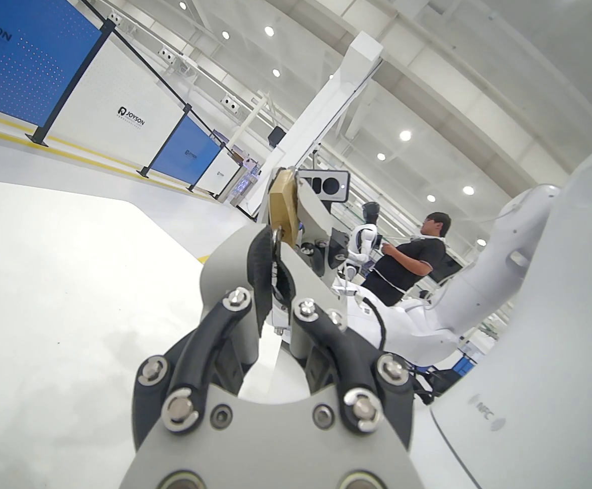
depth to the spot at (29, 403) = 17.1 cm.
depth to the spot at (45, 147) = 172.3 cm.
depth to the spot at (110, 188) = 204.9 cm.
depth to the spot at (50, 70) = 147.8 cm.
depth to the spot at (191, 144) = 355.8 cm.
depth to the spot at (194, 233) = 275.8 cm.
